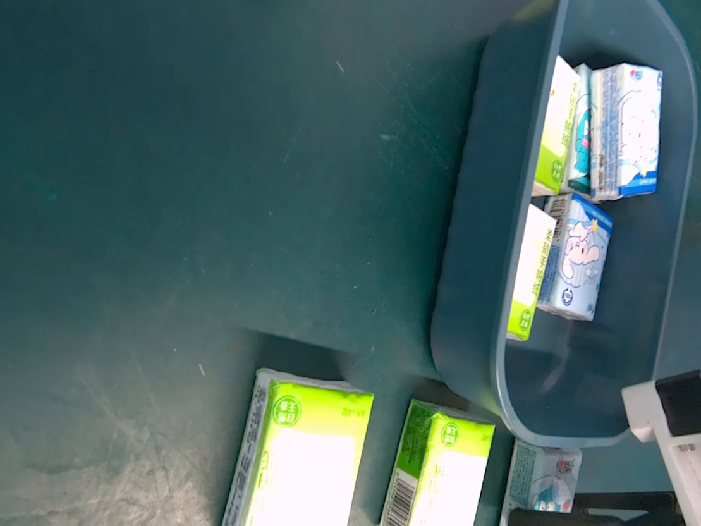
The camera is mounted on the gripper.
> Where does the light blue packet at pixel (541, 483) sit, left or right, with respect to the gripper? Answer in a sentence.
Relative to my fingers, the light blue packet at pixel (541, 483) is on my right.
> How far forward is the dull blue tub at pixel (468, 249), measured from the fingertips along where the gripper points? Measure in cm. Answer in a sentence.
The fingertips would draw even with the dull blue tub at pixel (468, 249) after a forward move of 14.0 centimetres.
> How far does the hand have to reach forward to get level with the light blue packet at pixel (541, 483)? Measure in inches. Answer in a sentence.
Depth-wise, along the approach, the light blue packet at pixel (541, 483) lies in front of the fingers by 5.3 inches.
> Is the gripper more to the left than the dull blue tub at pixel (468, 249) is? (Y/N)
Y
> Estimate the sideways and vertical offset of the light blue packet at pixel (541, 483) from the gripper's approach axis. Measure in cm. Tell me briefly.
It's 10.4 centimetres right and 15.0 centimetres down.
